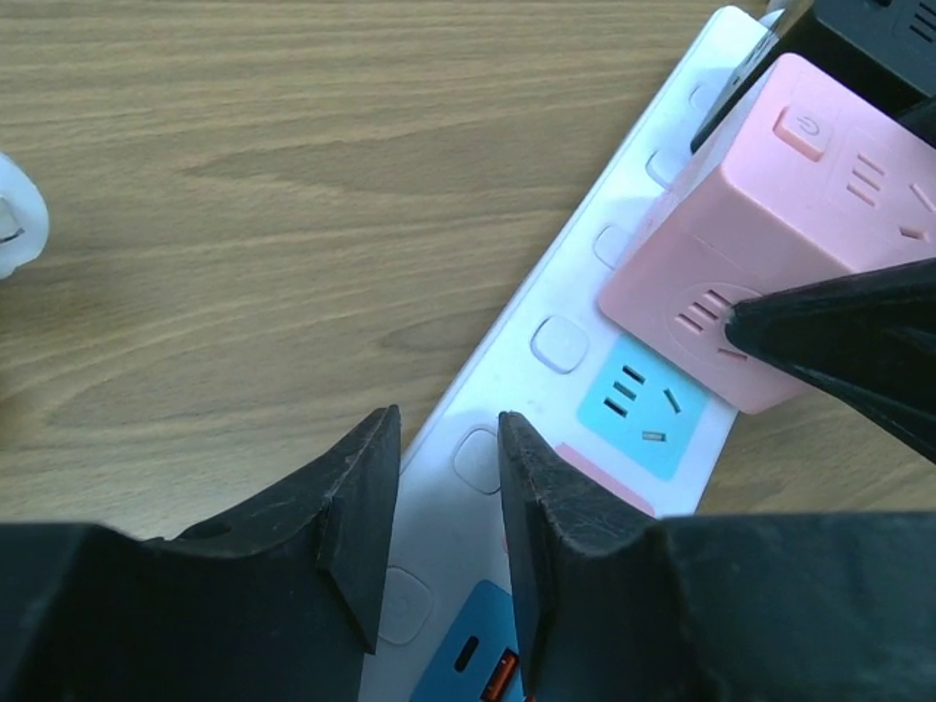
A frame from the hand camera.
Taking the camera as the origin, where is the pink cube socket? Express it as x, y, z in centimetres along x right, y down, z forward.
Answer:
7.3, -3.7, 12.3
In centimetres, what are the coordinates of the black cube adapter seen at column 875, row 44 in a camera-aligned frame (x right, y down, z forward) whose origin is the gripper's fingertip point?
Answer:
11.6, -10.2, 0.6
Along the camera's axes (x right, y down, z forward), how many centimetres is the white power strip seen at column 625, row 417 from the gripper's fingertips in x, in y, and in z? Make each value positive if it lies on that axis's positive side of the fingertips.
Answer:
5.0, 0.1, 1.7
